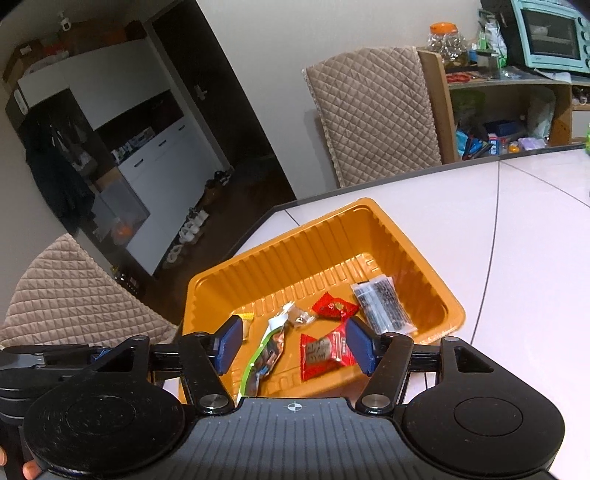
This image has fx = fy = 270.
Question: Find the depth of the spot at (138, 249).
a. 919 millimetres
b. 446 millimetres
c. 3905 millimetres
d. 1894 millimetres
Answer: d

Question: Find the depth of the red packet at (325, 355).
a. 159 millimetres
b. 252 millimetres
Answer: b

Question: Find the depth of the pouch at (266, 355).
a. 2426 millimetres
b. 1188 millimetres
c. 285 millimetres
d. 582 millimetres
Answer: c

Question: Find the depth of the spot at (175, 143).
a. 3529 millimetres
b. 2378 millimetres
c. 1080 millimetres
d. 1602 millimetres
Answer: b

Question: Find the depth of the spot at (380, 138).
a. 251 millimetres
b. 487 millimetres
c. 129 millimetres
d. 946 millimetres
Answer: d

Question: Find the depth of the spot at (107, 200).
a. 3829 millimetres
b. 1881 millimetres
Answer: b

